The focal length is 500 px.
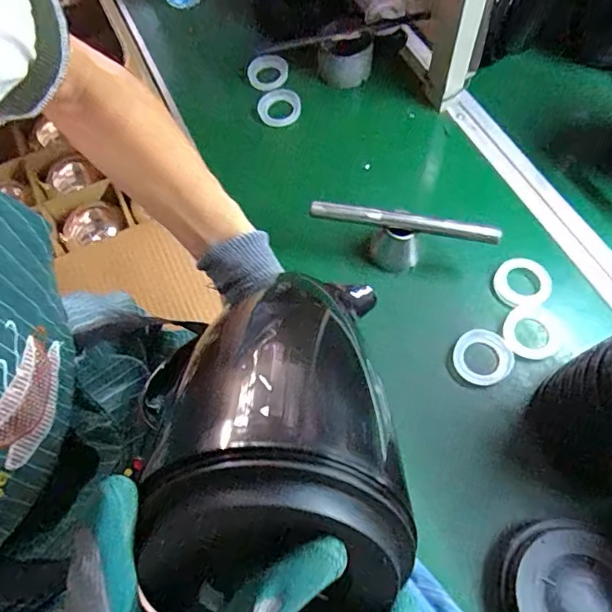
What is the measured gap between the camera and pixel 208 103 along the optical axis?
835 mm

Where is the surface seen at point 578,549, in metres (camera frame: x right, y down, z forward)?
(0.233, 0.209, 0.437)

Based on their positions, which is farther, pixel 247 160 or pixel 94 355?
pixel 247 160

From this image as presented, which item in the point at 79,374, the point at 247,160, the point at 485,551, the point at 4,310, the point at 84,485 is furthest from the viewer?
the point at 247,160

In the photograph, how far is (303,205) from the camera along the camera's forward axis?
2.593 ft

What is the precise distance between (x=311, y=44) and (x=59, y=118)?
0.41 metres

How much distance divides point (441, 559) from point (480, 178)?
17.34 inches

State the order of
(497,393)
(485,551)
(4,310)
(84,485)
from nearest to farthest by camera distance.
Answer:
(4,310)
(84,485)
(485,551)
(497,393)

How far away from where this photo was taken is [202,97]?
83.3cm

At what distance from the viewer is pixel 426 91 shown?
0.72 metres

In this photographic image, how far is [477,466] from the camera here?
0.50 metres

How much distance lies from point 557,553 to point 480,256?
314 millimetres

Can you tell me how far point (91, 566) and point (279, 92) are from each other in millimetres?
662

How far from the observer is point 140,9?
83.1 cm

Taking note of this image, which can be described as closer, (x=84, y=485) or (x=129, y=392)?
(x=84, y=485)

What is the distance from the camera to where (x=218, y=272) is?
39.8 cm

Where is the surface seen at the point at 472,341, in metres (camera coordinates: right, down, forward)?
(0.177, 0.038, 0.541)

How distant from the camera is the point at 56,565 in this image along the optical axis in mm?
372

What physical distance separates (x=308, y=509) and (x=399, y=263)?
43.6 cm

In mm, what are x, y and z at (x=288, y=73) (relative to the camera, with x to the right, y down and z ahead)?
(-25, -340, 740)

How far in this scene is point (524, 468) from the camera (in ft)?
1.60

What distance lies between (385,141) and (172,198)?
1.290 ft
